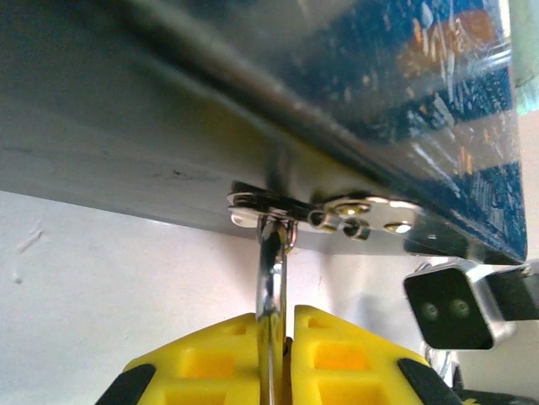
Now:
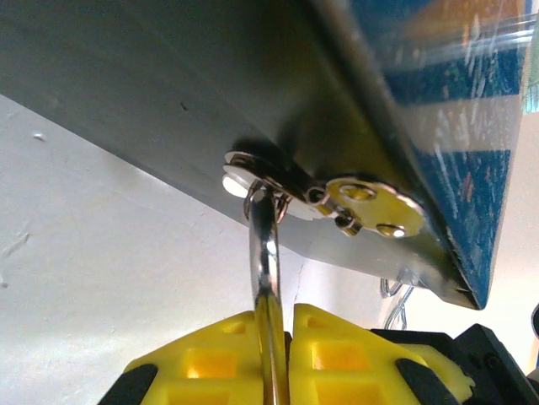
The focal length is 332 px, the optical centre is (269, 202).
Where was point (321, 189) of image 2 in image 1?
moved
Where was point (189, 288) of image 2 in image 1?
[201, 304]
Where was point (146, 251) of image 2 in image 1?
[154, 265]
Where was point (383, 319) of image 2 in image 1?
[421, 347]
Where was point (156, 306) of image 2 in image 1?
[167, 323]
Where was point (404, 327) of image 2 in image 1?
[447, 358]
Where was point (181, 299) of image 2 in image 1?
[193, 317]
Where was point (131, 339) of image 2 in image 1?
hidden
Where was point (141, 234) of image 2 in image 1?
[148, 246]
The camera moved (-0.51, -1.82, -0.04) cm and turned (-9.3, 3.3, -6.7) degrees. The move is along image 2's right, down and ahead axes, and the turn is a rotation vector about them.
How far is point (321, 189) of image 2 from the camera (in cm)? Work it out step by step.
Match in image 1: it moved, so can't triangulate
Depth by eye ≈ 6.4 cm
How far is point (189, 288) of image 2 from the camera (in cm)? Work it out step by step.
Match in image 1: (201, 304)
Lens distortion: small
Without the rotation = (201, 304) rotated by (9.3, -3.3, 6.7) degrees = (175, 239)
Shift in y = 239 − 288 = -49 px
Pixels from centre = 239 − 202 = 37 px
Depth = (focal length × move down − pixels from centre × move ahead) / shift = (332 × (-1.82) − 37 × (-0.04)) / (-49) = (-604.24 − (-1.48)) / (-49) = -602.76 / (-49) = 12.3 cm
